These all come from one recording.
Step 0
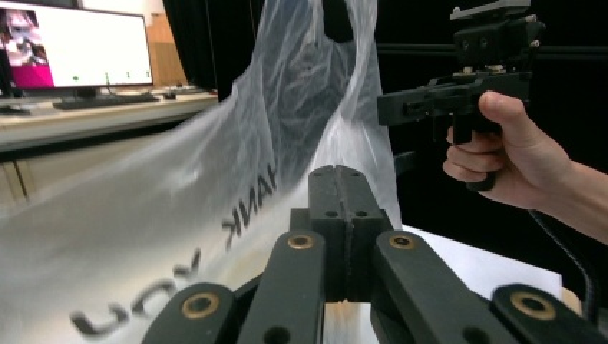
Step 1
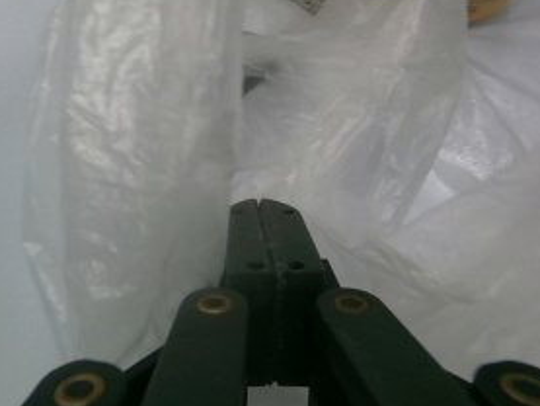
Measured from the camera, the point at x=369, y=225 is 16.6 centimeters away.
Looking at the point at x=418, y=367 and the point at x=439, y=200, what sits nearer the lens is the point at x=418, y=367.
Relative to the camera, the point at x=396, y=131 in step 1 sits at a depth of 17.4 centimeters.
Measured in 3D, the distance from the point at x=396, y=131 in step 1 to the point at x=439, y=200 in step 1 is 3.2 centimeters.
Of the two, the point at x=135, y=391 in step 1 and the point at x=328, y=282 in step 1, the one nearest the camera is the point at x=135, y=391 in step 1.
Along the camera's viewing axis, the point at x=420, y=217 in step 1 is 17.1 centimeters out.
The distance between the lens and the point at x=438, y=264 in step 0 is 6.3 centimeters.
